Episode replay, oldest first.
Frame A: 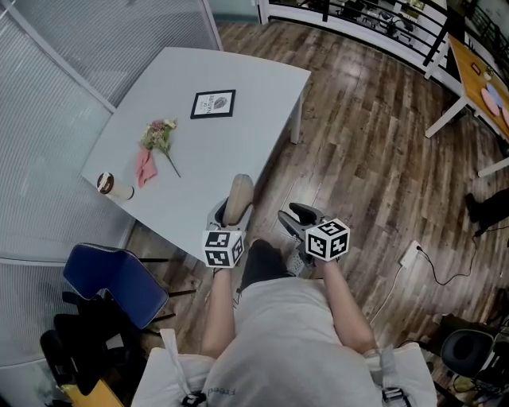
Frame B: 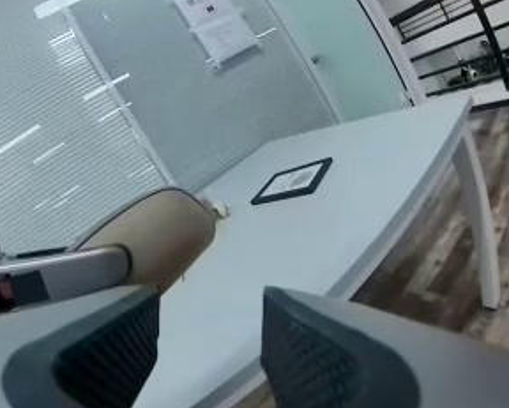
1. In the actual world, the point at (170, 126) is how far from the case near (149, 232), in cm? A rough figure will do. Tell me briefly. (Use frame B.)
Close to 112 cm.
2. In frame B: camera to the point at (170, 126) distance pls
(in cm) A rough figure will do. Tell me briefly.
It's roughly 119 cm from the lens.
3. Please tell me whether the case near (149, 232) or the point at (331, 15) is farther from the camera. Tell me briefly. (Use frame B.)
The point at (331, 15), I'd say.
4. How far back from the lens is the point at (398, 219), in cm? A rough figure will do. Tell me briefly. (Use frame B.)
Approximately 41 cm.
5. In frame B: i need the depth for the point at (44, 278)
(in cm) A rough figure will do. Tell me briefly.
Close to 13 cm.
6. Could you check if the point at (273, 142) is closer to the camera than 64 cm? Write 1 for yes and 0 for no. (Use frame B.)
0
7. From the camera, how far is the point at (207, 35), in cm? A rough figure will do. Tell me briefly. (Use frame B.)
Close to 122 cm.
